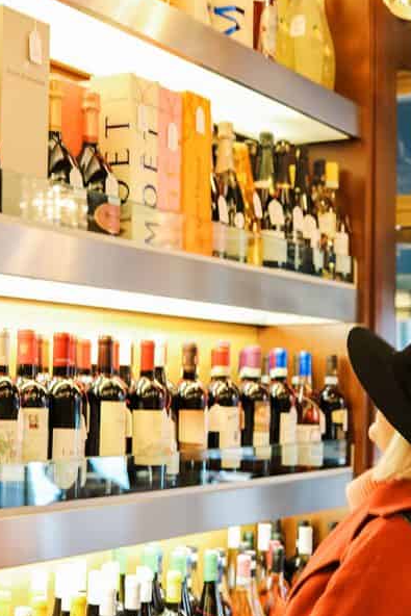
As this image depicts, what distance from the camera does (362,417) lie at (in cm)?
342

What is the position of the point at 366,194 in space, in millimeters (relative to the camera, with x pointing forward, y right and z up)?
(3500, 461, 326)

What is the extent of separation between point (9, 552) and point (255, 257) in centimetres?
113

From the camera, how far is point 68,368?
7.86 ft

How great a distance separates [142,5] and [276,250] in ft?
2.72

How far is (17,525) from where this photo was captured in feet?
6.77

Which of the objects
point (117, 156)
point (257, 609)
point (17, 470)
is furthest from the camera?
point (257, 609)

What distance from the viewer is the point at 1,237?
6.55 ft

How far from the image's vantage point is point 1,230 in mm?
1997

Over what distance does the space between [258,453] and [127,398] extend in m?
0.42

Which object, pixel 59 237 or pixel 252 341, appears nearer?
pixel 59 237

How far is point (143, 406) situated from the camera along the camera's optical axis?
2.68 metres

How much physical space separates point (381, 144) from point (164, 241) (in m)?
1.20

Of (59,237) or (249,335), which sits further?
(249,335)

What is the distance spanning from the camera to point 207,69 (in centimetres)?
267

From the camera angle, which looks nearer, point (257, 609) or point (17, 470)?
point (17, 470)

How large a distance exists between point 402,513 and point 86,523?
0.63m

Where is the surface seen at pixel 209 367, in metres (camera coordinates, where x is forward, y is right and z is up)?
(3.36, 0.01, -0.16)

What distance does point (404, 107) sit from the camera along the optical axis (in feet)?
13.8

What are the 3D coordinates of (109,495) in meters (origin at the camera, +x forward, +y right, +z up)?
(2.36, -0.18, -0.36)

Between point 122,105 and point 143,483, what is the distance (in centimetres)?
76

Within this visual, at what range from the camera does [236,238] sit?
9.26ft

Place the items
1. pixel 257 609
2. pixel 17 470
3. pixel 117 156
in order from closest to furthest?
pixel 17 470
pixel 117 156
pixel 257 609
